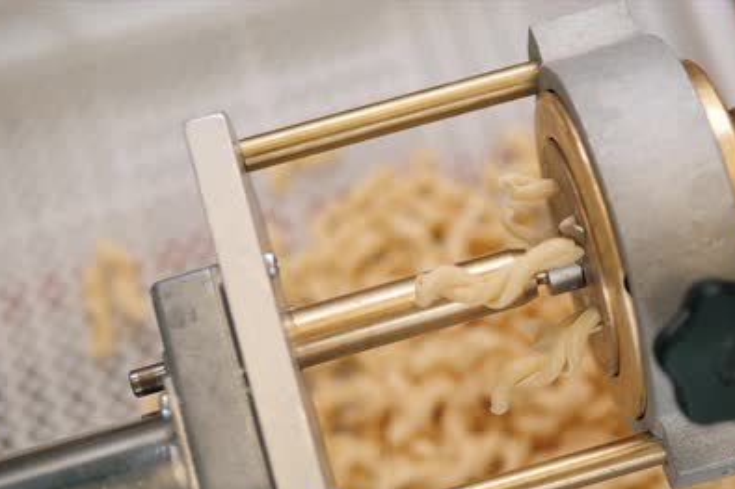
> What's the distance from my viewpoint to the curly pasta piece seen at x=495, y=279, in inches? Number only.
15.9
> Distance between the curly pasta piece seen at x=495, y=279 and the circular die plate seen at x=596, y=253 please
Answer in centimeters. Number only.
2.6
